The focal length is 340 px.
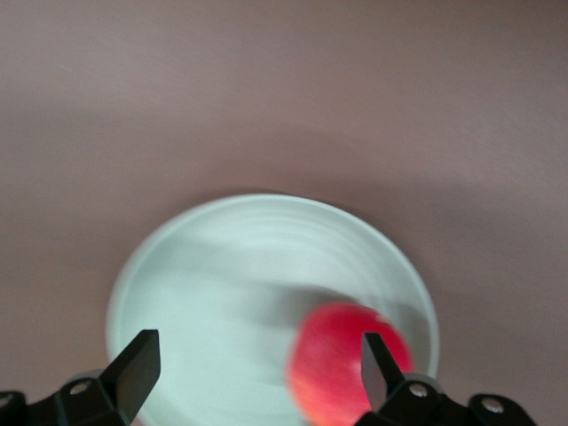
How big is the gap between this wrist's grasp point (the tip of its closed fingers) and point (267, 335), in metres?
0.101

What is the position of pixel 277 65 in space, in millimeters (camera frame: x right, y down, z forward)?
(-6, -97, 223)

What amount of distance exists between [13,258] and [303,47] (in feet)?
0.876

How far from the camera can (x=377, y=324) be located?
0.218 m

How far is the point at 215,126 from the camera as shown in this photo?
23.3 cm

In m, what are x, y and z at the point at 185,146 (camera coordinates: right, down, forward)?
(-0.069, -0.047, 0.237)

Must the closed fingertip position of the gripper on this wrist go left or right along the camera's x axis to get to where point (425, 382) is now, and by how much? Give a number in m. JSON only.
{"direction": "right", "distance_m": 0.054}

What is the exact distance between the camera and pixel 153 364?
5.64 inches

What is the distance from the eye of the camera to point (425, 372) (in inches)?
9.54

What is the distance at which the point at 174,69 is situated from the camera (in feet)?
0.743

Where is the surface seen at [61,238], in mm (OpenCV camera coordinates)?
(-170, 18, 258)

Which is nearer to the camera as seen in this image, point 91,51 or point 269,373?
point 91,51

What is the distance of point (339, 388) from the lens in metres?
0.201

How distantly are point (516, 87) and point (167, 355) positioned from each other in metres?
0.308

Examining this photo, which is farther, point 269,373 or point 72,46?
point 269,373

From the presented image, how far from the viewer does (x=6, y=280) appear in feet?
0.879

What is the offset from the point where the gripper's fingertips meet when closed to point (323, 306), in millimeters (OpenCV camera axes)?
(37, 5, 77)

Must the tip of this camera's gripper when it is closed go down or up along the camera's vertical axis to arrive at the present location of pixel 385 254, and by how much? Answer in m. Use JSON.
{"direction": "up", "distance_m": 0.033}

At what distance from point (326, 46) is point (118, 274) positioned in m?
0.222

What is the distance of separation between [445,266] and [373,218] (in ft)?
0.212

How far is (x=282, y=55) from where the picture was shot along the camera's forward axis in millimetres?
222

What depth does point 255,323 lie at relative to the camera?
0.846 feet

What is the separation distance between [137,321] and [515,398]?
0.977 ft

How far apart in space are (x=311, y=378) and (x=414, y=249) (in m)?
0.113
